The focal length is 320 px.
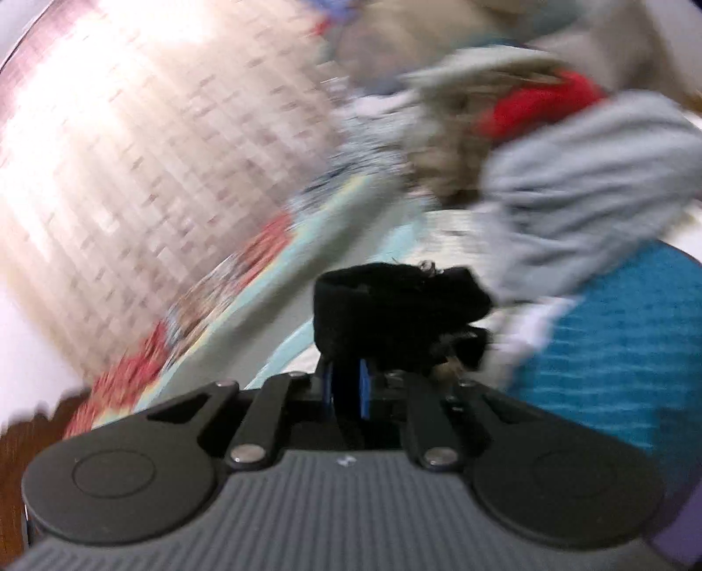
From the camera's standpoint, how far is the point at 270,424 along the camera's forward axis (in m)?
0.07

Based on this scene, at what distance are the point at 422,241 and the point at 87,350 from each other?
177.2 cm

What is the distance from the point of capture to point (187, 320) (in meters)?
1.12

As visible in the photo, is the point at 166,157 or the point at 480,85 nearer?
the point at 480,85

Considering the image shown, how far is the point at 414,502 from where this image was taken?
1.72 inches

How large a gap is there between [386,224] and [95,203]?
4.598 feet

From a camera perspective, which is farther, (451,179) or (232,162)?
(232,162)

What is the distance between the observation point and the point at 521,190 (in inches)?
9.06

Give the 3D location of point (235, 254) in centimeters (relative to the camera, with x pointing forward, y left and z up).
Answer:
(116.1, 40.2, 10.5)

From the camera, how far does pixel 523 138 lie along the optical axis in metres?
0.31

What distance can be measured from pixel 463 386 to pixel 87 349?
6.269ft

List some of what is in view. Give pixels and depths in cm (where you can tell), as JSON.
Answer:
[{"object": "pants", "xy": [395, 316]}, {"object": "blue patterned cloth", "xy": [614, 343], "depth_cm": 15.2}]

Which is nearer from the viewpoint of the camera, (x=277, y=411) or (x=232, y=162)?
(x=277, y=411)

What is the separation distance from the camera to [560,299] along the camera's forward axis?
208mm

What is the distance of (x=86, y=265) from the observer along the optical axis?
1.26 m

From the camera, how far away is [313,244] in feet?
2.36

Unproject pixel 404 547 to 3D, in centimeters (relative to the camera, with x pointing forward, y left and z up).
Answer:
(3.5, -0.8, -3.7)

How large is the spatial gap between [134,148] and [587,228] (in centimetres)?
160.7
